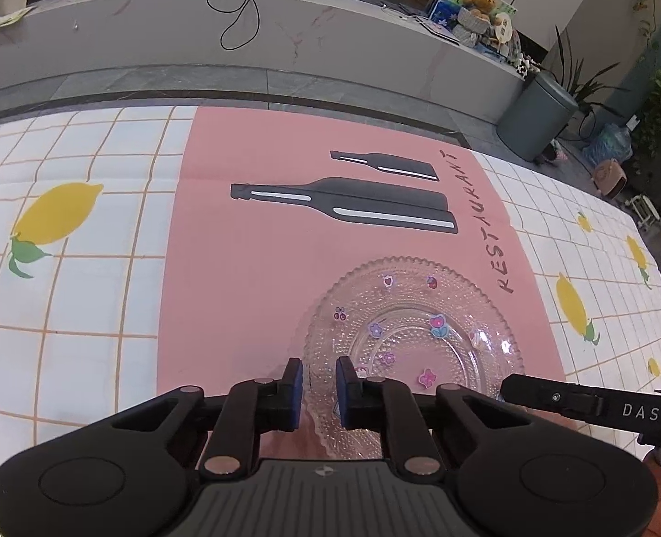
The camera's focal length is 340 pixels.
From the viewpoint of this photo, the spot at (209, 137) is 238 millimetres away.
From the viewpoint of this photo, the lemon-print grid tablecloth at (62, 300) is 144 millimetres away.
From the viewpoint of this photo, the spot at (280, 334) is 175 millimetres away.
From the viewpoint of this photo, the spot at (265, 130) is 259 millimetres away.
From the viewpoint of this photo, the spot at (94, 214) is 176 millimetres away.
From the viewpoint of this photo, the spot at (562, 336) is 245 millimetres away.
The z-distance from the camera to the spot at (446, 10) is 1110 millimetres.
